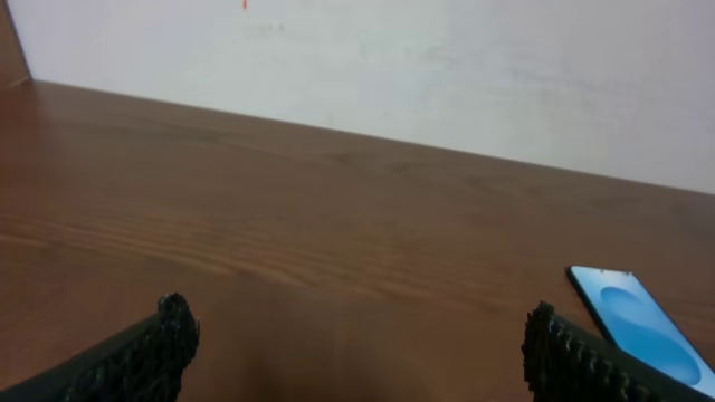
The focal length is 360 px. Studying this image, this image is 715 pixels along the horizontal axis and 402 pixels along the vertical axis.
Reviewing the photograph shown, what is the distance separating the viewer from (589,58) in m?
0.533

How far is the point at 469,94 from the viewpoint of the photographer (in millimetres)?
575

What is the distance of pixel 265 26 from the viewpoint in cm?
54.2

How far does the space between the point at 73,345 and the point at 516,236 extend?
43.1cm

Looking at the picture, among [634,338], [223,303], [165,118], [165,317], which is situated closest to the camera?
[165,317]

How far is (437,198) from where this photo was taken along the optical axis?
1.581 feet

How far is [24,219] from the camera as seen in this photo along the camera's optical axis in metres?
0.324

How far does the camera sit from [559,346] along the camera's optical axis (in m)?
0.084

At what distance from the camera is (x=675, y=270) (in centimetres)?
42.6

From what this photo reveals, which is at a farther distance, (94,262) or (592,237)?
(592,237)

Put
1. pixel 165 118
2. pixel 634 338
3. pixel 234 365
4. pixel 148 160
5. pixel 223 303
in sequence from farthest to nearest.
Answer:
1. pixel 165 118
2. pixel 148 160
3. pixel 634 338
4. pixel 223 303
5. pixel 234 365

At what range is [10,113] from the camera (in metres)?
0.488

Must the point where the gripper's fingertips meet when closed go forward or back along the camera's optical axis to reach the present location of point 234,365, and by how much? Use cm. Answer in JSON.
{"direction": "forward", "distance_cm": 14.9}

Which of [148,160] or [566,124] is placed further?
[566,124]

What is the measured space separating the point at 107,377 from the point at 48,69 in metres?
0.755

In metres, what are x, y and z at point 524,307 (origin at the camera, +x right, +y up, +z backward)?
(0.153, -0.099, -0.337)

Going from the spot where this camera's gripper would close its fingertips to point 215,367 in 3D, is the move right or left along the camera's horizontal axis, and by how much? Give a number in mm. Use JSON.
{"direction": "left", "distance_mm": 96}

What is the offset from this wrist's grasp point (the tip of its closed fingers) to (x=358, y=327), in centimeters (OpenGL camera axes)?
(-0.1, -6.7, -19.2)

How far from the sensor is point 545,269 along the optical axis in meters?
0.389

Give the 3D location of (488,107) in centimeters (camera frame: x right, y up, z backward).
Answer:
(20.7, 15.1, -58.3)

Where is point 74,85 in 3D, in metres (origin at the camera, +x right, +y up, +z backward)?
(-0.488, 0.198, -0.611)

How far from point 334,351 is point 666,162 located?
662 mm

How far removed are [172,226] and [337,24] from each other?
371 mm

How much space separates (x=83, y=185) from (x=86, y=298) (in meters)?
0.171

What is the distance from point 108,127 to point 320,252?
0.378 metres

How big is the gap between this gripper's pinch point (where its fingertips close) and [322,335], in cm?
19.5

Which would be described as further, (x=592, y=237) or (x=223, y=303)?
(x=592, y=237)
